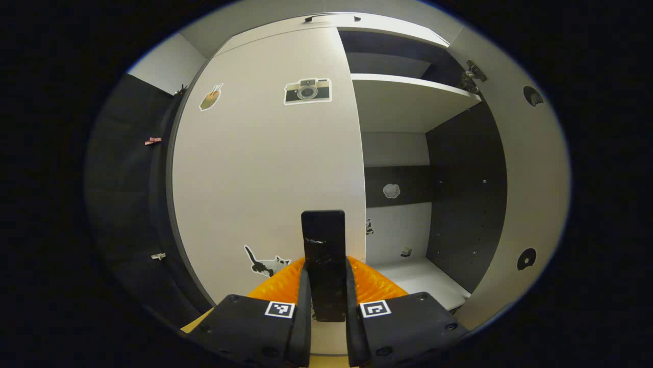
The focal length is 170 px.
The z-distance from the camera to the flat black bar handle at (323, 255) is 11.0 centimeters.
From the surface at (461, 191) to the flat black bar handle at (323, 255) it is 34.7 centimeters.
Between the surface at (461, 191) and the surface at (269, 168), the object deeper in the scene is the surface at (461, 191).
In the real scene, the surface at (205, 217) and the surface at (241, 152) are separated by 10.2 centimeters, point to point.
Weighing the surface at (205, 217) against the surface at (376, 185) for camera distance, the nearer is the surface at (205, 217).
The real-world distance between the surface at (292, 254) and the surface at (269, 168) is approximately 10.0 centimeters.
